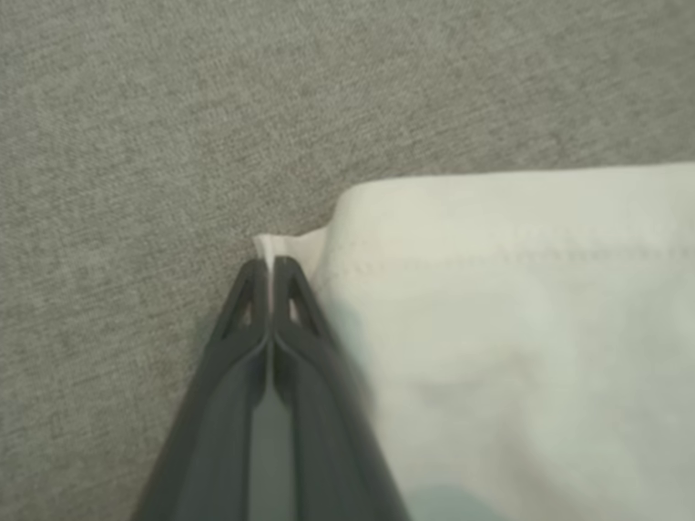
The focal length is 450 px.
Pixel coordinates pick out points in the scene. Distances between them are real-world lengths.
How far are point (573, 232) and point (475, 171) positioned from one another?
2.3 cm

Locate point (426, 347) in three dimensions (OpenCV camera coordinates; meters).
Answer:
(0.014, 0.016, 0.088)

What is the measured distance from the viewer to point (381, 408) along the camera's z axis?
0.280 ft

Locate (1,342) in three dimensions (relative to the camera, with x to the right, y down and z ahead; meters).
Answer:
(-0.070, 0.017, 0.078)

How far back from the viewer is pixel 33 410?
0.077 meters

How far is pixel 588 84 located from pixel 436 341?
0.232ft

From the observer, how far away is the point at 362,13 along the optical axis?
4.29 inches

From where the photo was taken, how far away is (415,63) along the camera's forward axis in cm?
10.7

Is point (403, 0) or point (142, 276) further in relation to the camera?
point (403, 0)

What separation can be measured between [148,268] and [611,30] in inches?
4.79

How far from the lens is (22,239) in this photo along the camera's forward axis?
8.3 centimetres

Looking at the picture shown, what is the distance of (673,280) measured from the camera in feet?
0.325

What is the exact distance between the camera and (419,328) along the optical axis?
0.089 metres

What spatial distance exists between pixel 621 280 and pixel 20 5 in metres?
0.155

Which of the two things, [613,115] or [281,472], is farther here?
[613,115]

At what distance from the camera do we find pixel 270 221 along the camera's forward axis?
0.093m

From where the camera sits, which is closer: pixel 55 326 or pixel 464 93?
pixel 55 326

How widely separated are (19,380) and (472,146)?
10.7 cm

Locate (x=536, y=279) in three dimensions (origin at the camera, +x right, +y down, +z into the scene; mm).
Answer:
(36, 4, 95)

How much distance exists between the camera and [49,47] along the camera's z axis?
9.5cm

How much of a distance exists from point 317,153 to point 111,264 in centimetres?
5.0
